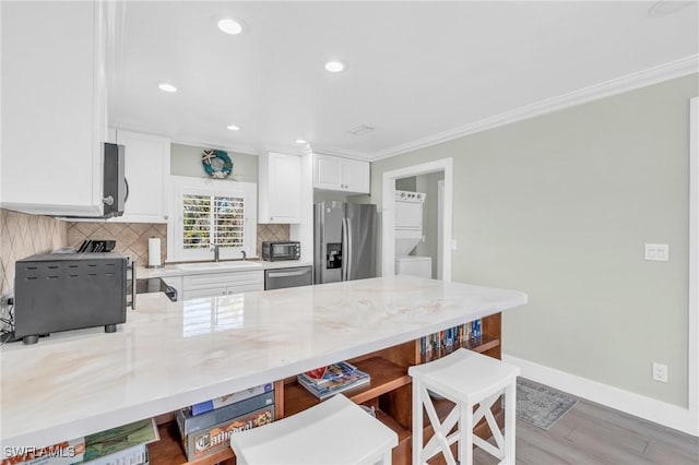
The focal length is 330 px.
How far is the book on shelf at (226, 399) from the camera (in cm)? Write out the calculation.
Edge pixels: (189, 411), (274, 385)
Physical size: about 27.9 cm
Apparent size = sqrt((274 - 189)^2 + (411 - 385)^2) = 89 px
Depth = focal length * physical size / apparent size = 330 * 27.9 / 89 = 103.4 cm
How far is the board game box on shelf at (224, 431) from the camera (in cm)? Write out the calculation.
Edge pixels: (184, 450), (274, 416)
Physical size: about 29.4 cm
Apparent size = sqrt((274 - 184)^2 + (450 - 416)^2) = 96 px
Depth = focal length * physical size / apparent size = 330 * 29.4 / 96 = 101.1 cm
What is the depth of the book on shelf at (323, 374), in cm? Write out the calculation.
Edge pixels: (298, 378), (350, 364)
Physical size: about 22.9 cm
Apparent size = sqrt((350 - 298)^2 + (378 - 364)^2) = 54 px
Depth = focal length * physical size / apparent size = 330 * 22.9 / 54 = 139.9 cm
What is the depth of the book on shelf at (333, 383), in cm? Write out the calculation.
Edge pixels: (305, 389), (364, 371)
Physical size: about 25.0 cm
Apparent size = sqrt((364 - 305)^2 + (389 - 371)^2) = 62 px
Depth = focal length * physical size / apparent size = 330 * 25.0 / 62 = 133.1 cm
